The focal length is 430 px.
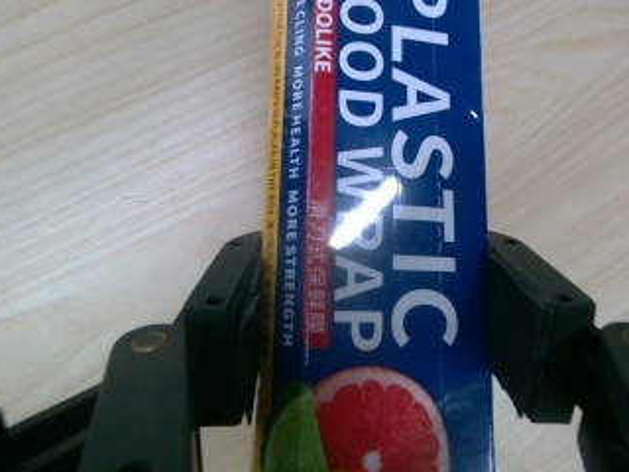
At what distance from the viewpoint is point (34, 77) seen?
18.0 cm

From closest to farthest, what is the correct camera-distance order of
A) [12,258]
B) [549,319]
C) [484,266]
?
1. [549,319]
2. [484,266]
3. [12,258]

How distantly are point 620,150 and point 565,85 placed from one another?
0.048 m

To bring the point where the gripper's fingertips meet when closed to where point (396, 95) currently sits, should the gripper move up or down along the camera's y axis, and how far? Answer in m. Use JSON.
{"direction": "up", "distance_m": 0.040}

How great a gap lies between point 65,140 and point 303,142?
138mm

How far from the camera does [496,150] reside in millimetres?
216

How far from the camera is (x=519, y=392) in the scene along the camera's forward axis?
0.078 metres

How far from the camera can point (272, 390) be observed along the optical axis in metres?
0.082

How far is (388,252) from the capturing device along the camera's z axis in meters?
0.088

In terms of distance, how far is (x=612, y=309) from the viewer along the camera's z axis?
8.95 inches

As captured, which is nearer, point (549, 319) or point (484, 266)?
point (549, 319)

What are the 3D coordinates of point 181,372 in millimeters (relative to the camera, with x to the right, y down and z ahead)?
(-19, 19, 61)

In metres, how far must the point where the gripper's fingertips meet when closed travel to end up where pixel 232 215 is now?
0.096

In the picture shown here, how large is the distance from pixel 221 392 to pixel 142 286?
4.98 inches

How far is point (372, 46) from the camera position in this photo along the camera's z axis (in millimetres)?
99

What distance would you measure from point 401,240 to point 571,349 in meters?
0.036

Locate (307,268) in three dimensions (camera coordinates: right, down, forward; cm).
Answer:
(-0.1, 0.6, 8.6)

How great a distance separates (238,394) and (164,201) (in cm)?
13.2

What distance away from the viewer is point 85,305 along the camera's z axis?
7.20 inches

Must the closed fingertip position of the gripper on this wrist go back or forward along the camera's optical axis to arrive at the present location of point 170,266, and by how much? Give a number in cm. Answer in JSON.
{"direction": "forward", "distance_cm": 7.6}

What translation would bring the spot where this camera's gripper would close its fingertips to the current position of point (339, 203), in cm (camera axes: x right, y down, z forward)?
(-0.8, -1.4, -2.4)

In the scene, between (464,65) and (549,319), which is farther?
(464,65)

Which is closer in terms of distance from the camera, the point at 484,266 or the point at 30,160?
the point at 484,266

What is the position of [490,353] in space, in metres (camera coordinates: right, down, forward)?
(0.037, 0.024, 0.088)

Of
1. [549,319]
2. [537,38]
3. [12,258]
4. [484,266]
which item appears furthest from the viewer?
[537,38]

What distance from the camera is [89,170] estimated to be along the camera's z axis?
7.22 inches

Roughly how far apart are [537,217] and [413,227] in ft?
0.530
